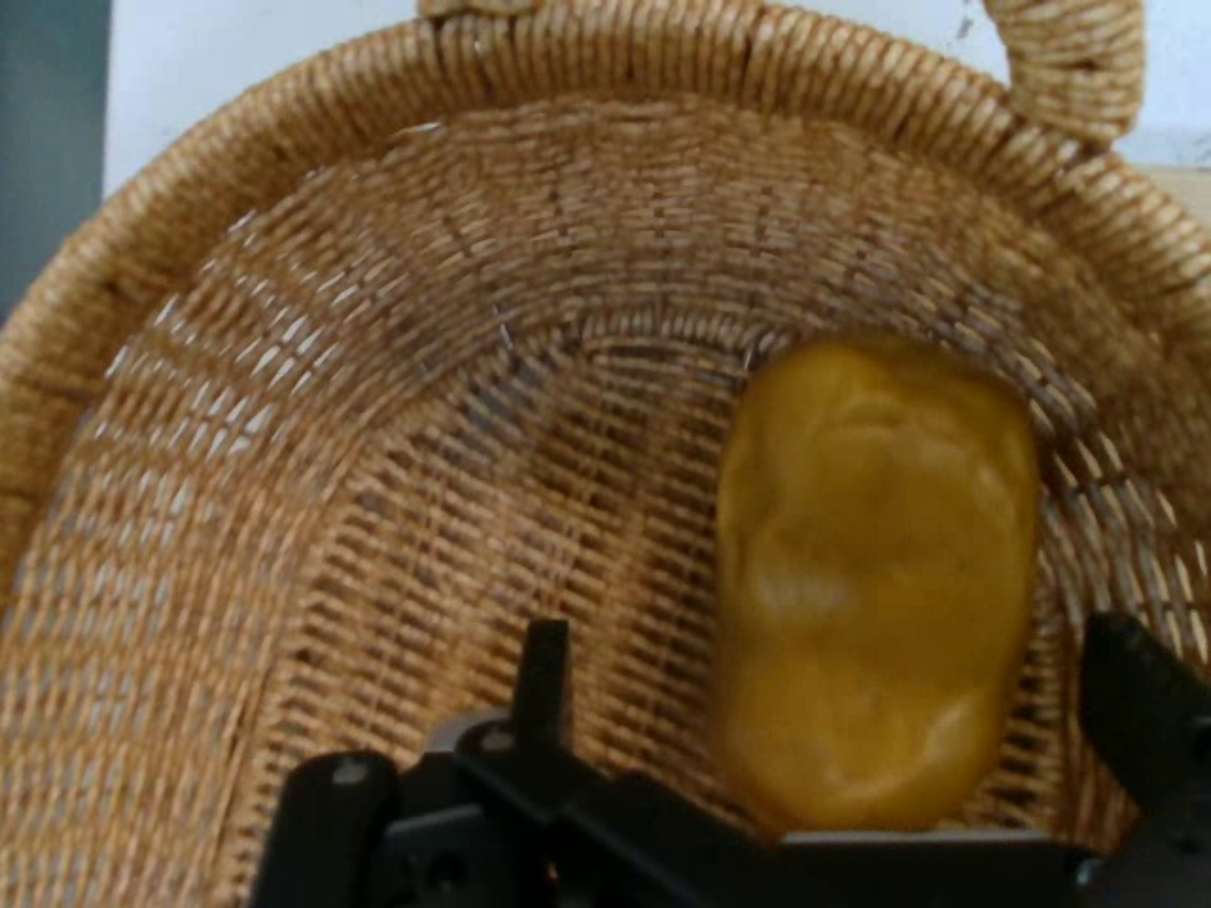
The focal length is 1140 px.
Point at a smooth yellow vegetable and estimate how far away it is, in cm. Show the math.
Position in the image: (873, 579)
Edge pixels: (718, 579), (1034, 590)
Apparent size = √((1034 - 718)² + (590 - 579)²) = 316 px
True size ≈ 5.2 cm
Distance from the camera = focal length · true size / apparent size = 1140 · 5.2 / 316 = 18.8 cm
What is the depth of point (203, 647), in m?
0.26
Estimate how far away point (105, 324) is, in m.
0.22
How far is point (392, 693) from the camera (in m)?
0.26
